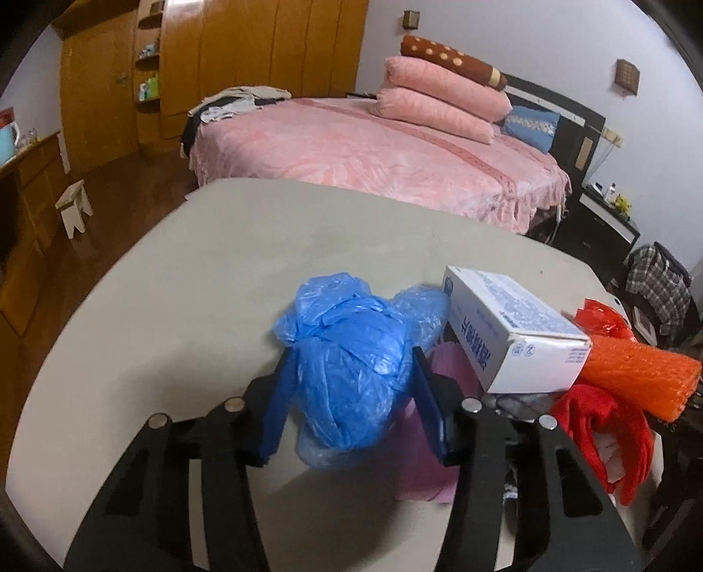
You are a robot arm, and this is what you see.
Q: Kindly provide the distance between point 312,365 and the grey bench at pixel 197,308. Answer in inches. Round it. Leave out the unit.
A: 4
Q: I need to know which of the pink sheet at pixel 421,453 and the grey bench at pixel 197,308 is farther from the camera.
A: grey bench
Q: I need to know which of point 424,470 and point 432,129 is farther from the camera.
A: point 432,129
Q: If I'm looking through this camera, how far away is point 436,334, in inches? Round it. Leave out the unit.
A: 6
